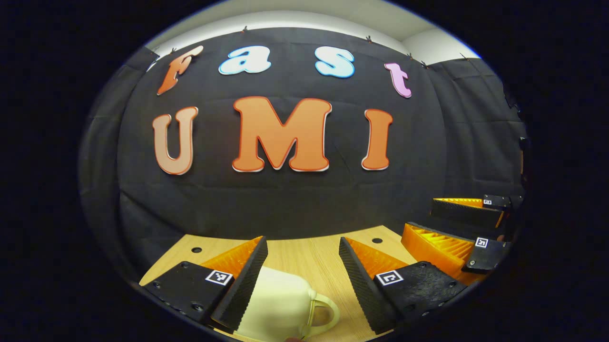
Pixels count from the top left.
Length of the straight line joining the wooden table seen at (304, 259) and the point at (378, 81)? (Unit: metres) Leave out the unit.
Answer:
0.972
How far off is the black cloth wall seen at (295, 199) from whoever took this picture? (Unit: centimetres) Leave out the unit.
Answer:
63.5
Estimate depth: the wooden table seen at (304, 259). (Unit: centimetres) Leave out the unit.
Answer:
53.8
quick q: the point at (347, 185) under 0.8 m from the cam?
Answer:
Yes
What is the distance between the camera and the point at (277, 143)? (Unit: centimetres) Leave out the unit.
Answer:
55.2
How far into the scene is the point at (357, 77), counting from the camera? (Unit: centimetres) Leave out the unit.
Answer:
52.3
